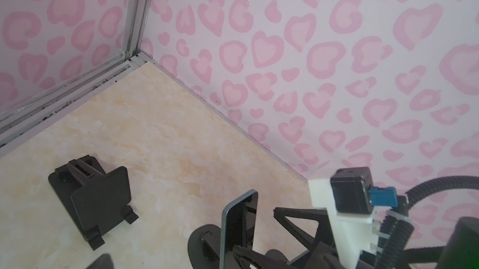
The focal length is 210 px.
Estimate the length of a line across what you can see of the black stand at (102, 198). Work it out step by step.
Actual size ≈ 11.0 cm
Edge pixels: (77, 159), (118, 223)
Size in pixels = √((118 - 77)² + (223 - 159)²) = 76 px
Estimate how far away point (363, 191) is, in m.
0.162
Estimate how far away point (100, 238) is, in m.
0.294
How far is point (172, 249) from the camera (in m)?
0.346
